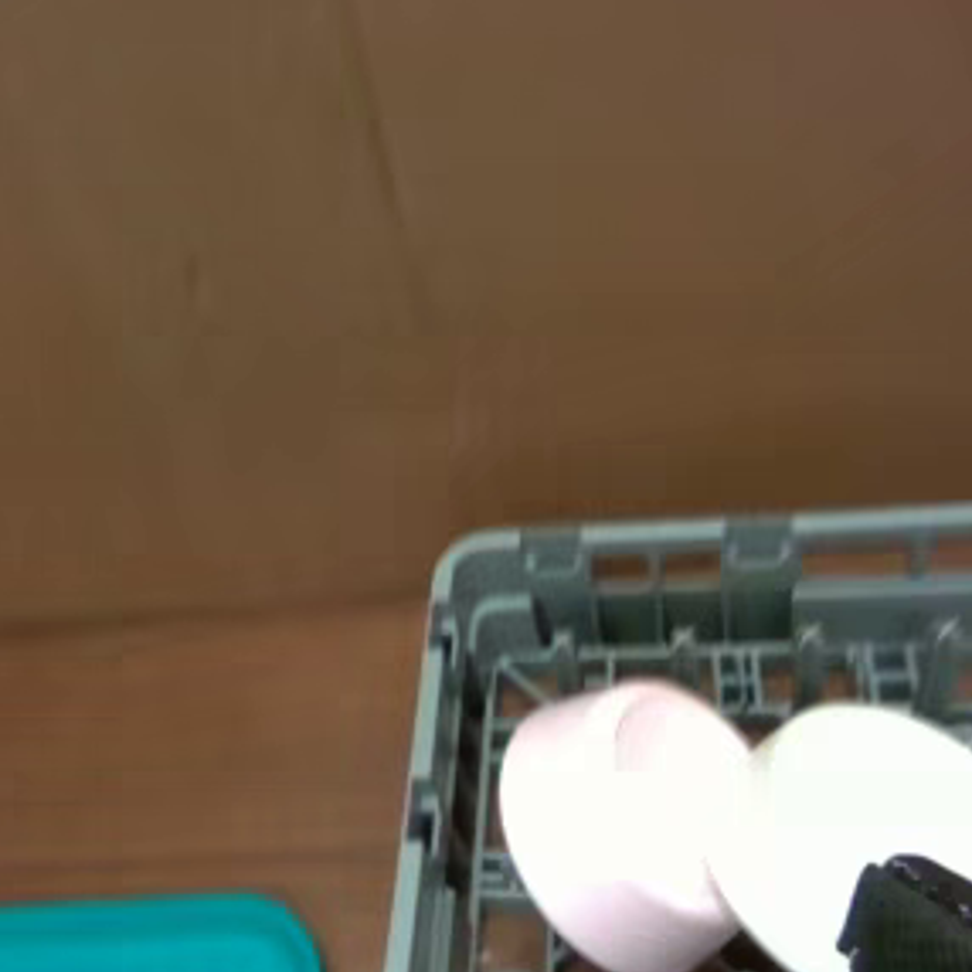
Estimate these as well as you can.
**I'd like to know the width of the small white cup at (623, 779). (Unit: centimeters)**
8.3

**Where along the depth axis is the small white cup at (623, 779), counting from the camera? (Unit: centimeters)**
41.1

